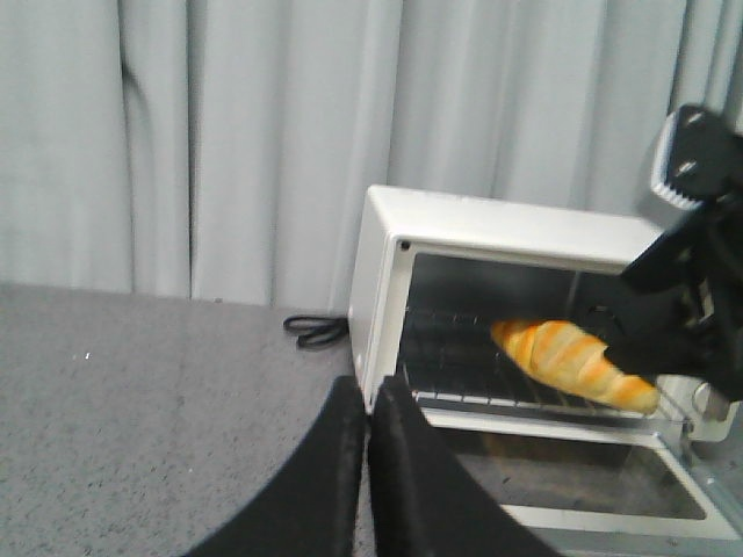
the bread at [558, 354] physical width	2.1 inches.
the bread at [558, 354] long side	6.2 inches.
